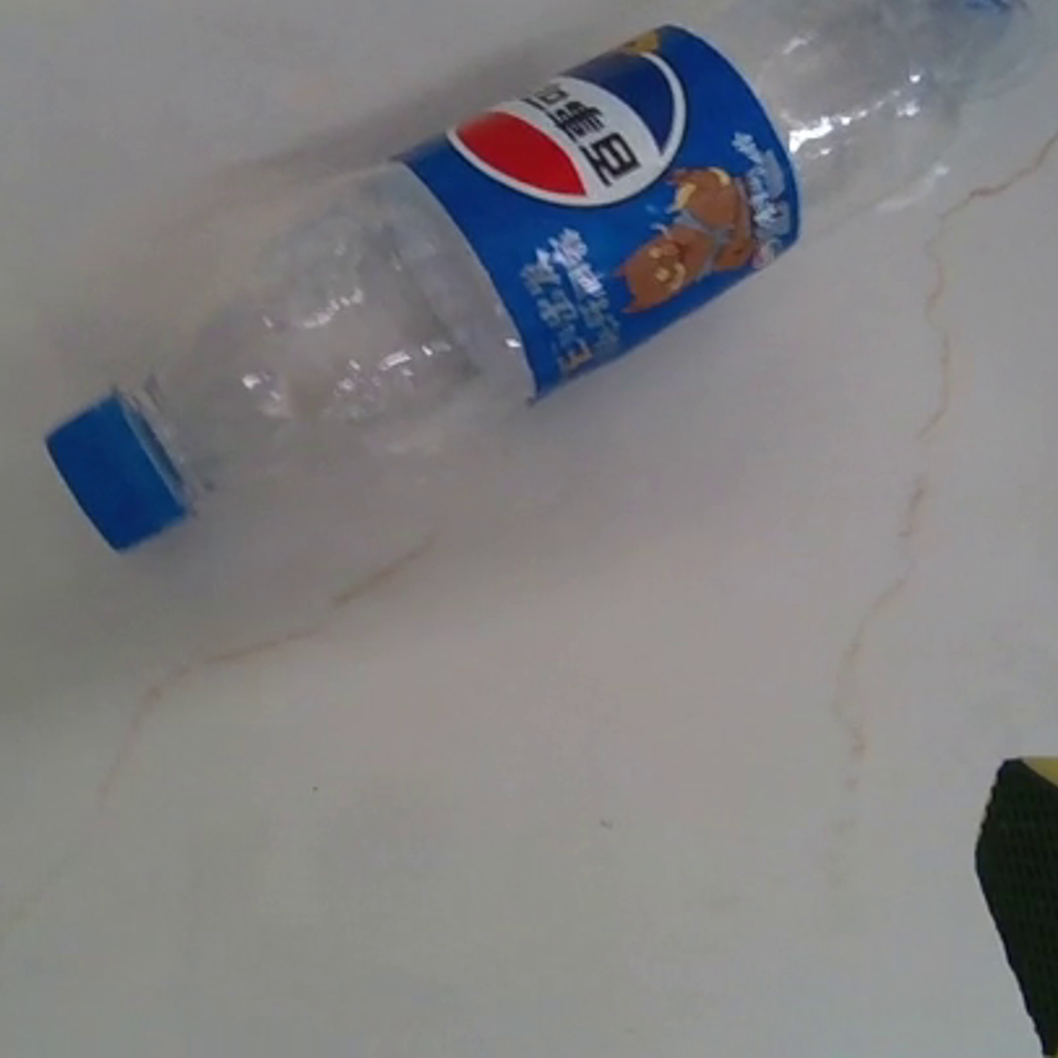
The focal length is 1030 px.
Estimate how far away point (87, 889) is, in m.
0.209
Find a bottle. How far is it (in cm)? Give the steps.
Position in the image: (462, 277)
Endpoints: (533, 92), (683, 315)
Size in the image = sqrt((683 - 533)^2 + (315 - 92)^2) = 269 px
Physical size: about 6.0 cm
Distance = focal length * physical size / size in the image = 1030 * 6.0 / 269 = 23.0 cm
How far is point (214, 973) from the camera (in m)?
0.205
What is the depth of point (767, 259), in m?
0.237
